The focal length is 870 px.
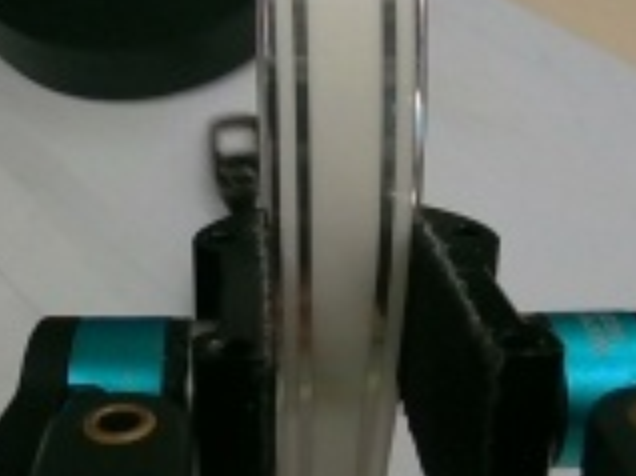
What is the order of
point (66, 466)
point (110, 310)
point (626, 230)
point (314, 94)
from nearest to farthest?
point (66, 466) → point (314, 94) → point (110, 310) → point (626, 230)

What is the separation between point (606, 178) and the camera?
337mm

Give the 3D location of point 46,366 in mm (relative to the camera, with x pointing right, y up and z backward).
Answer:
(-26, -12, -81)

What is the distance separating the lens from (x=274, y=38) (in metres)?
0.09

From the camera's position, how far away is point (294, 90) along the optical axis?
9.3 cm

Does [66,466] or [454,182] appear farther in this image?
[454,182]

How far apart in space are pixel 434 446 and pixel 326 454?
0.084 feet

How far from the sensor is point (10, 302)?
0.998 ft

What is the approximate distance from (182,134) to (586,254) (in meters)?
0.16

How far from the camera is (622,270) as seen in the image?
31.4 cm

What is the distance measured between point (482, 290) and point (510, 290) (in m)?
0.23

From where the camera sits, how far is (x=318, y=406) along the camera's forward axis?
10.9cm

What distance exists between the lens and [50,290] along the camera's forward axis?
12.10 inches

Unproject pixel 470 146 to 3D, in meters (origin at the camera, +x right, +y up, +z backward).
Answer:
(0.059, 0.036, -0.347)

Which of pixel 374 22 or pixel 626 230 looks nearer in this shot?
pixel 374 22

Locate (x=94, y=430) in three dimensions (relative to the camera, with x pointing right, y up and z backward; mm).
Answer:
(-18, -15, -66)

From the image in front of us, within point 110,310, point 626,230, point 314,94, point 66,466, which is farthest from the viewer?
point 626,230

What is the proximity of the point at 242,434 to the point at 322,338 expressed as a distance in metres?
0.03

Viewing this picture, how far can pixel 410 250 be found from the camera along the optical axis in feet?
0.32

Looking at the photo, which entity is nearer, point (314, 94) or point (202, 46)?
point (314, 94)

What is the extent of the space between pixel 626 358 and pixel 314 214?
0.03 metres

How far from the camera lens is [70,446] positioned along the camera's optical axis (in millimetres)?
64

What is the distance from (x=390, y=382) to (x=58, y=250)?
0.769 ft
